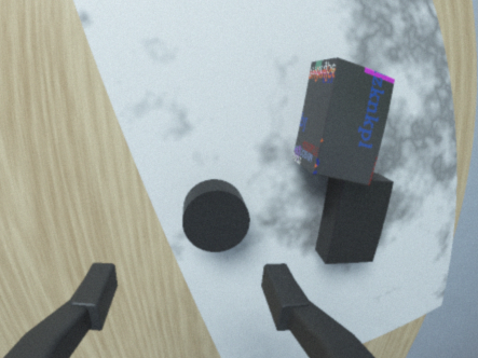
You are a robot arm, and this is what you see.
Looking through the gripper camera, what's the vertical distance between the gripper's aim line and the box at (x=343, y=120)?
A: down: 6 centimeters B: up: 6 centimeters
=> B
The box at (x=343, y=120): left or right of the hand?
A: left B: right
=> B
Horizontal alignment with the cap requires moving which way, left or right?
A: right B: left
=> A
